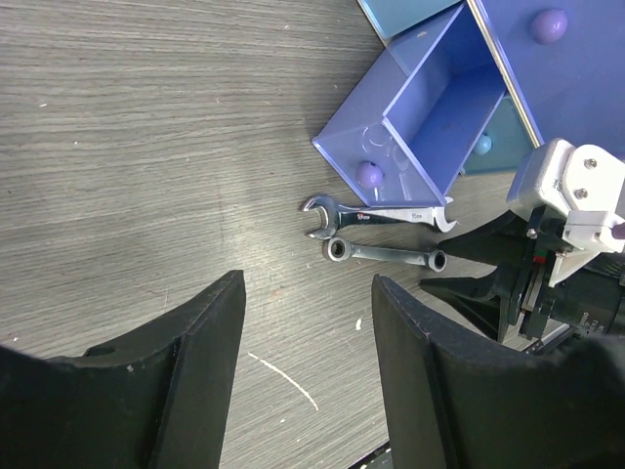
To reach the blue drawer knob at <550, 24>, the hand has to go right.
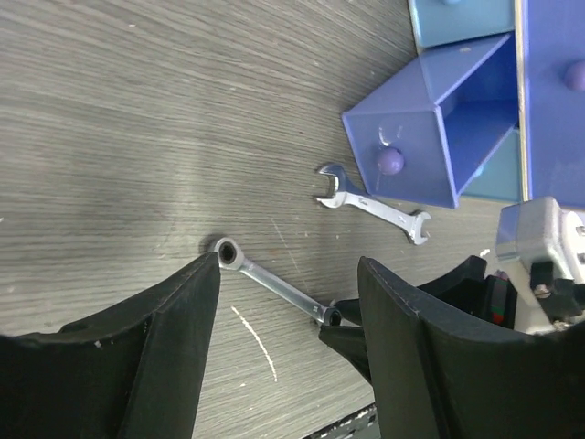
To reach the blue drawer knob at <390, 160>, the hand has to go right.
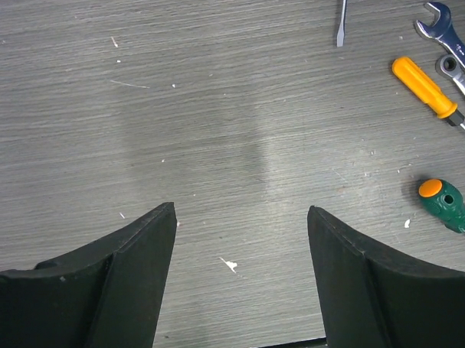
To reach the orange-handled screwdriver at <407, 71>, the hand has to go right.
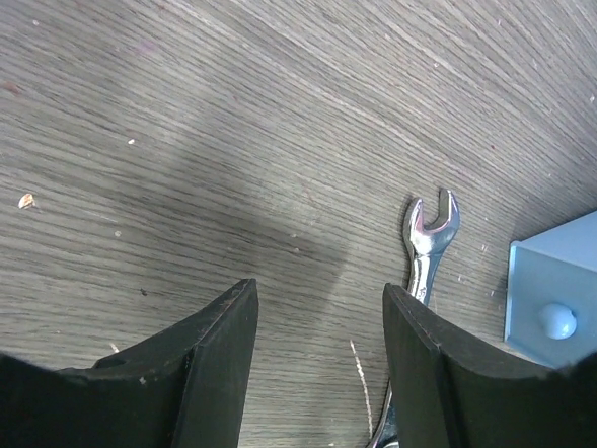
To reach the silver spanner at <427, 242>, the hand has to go right.
